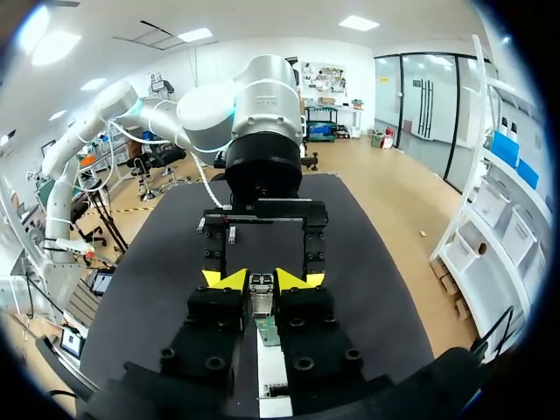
<question>Which is further into the scene, the module @ (260, 291) or point (396, 222)?</question>
<answer>point (396, 222)</answer>
<question>Hey, which is nearer the camera, point (254, 356) or point (173, 307)?</question>
<answer>point (254, 356)</answer>
<question>distance from camera to point (346, 162)? [cm] Leave out the unit.</question>
<answer>256.6</answer>
<question>Estimate how far from the lens point (415, 265) is. [cm] Leave out the unit.</question>
<answer>102.0</answer>
<question>Which is nearer to us in this shot, point (317, 270) or point (290, 360)?</question>
<answer>point (290, 360)</answer>
<question>From the module @ (260, 291), how far is point (317, 270)? [cm] Leave out the unit.</question>
<answer>7.4</answer>
